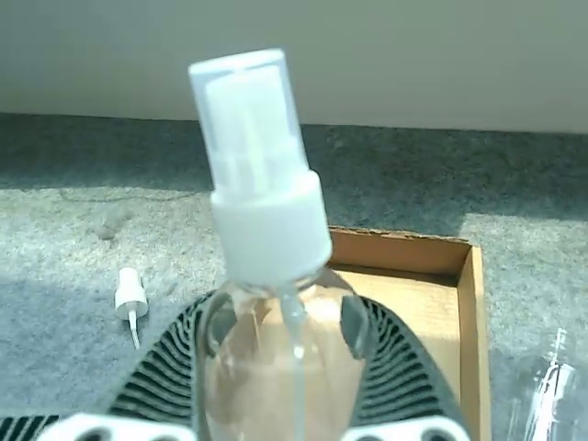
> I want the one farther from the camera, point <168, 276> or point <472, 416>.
point <168, 276>
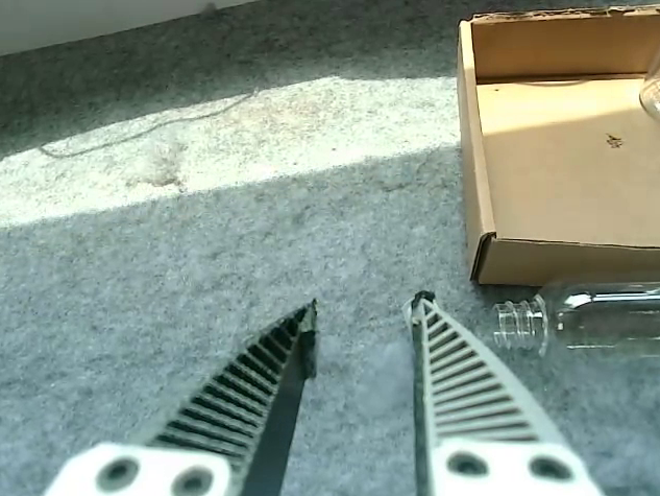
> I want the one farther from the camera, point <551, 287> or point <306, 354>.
point <551, 287>
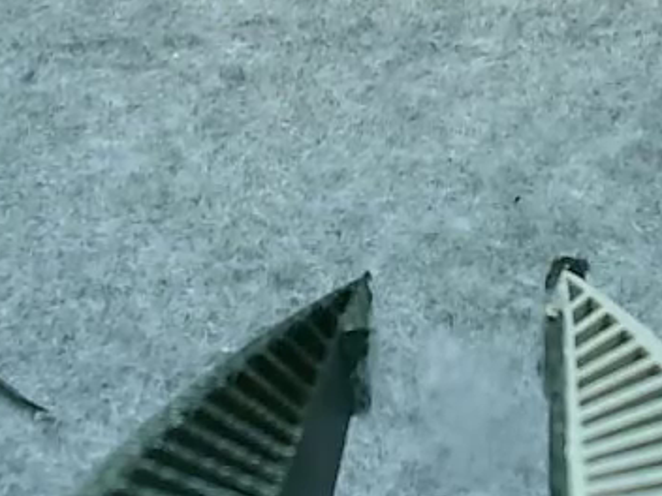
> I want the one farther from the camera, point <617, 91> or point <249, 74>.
point <249, 74>
